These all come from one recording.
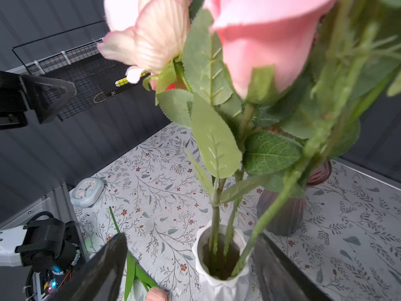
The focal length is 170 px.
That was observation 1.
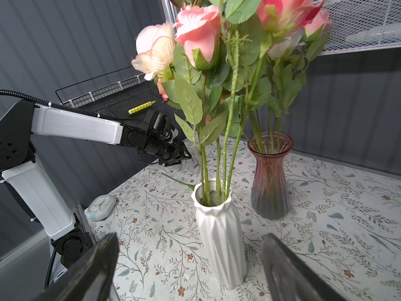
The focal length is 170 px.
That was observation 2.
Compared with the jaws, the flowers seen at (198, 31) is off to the right.
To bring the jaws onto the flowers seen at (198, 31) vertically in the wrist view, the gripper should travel 0.11 meters up.
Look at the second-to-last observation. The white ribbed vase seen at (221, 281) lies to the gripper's right.
